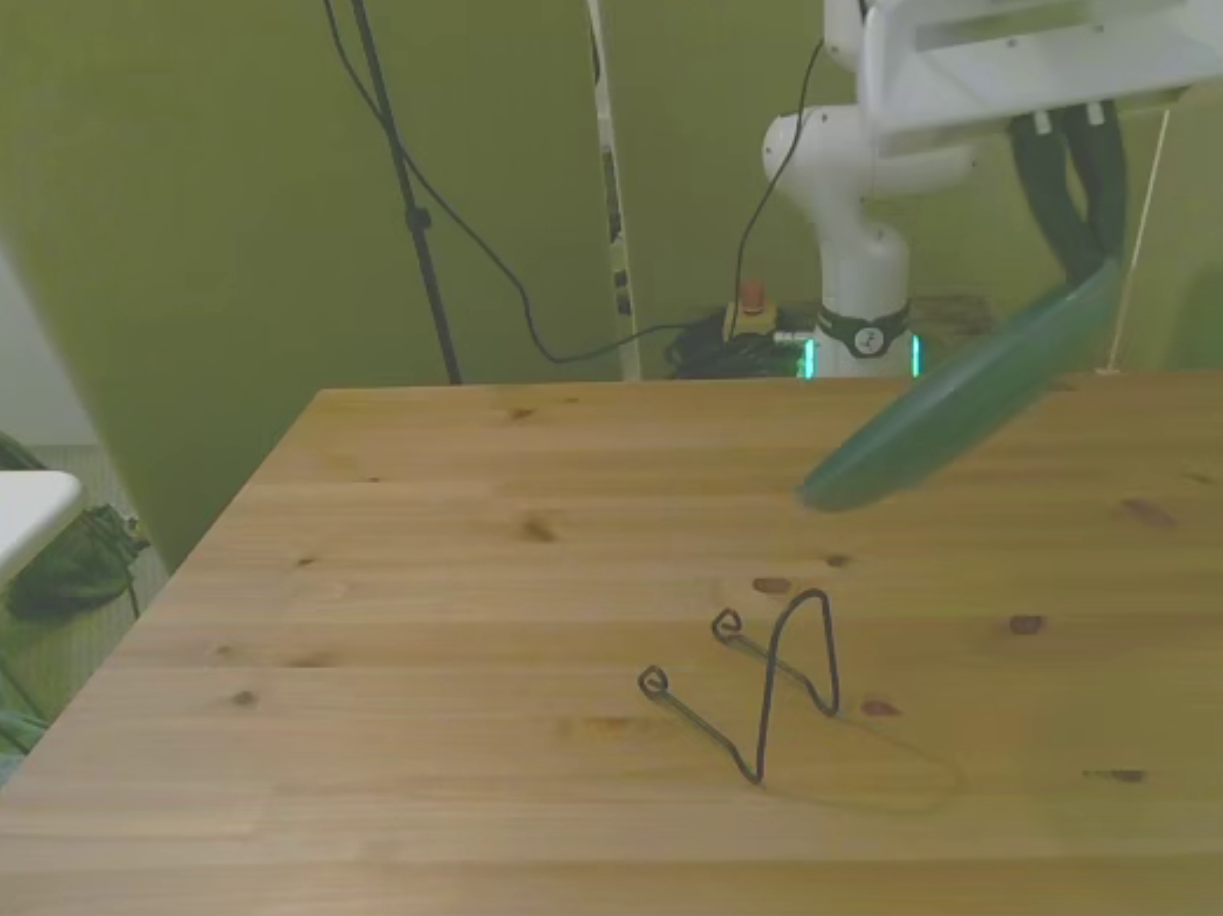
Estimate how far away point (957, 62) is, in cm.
45.6
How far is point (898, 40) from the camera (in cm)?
45.8
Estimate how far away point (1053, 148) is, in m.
0.46
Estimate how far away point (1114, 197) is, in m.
0.45
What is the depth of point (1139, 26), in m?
0.45
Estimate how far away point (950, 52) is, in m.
0.46
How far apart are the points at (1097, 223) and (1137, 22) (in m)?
0.10
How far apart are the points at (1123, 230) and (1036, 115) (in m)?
0.07
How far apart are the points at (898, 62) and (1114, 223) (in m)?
0.13
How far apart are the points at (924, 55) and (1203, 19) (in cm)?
13.9
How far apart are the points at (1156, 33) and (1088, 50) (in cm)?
3.5
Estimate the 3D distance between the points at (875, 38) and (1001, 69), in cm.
6.5
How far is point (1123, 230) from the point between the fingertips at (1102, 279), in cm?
2.5
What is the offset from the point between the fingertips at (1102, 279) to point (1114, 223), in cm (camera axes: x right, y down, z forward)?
0.3, -2.6, -0.8
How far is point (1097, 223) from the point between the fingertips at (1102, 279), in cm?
2.8
